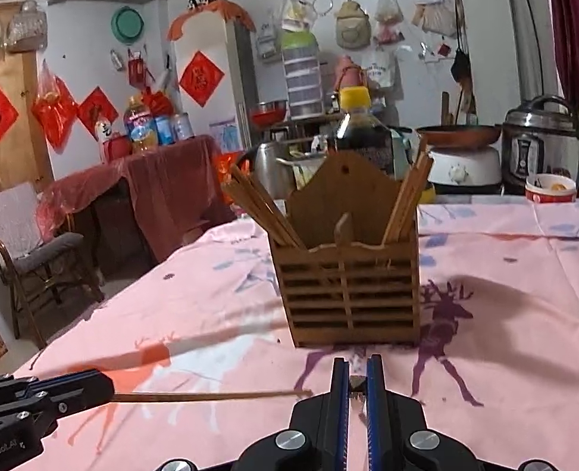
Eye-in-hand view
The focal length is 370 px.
Report the depth value at the point at (404, 51). I need it in cm. Round it. Just the number. 223
In terms of depth, which comes first from the camera: the point at (196, 125) or the point at (202, 312)? point at (202, 312)
From the camera, how far is the point at (537, 323)? I need it in cm. Round it. Just the number. 31
As seen in the photo, which lies farther from the camera: the point at (90, 374) or the point at (199, 36)? point at (199, 36)
Distance of the point at (181, 449) from the lens? I need it in cm. Round it. Just the number. 28
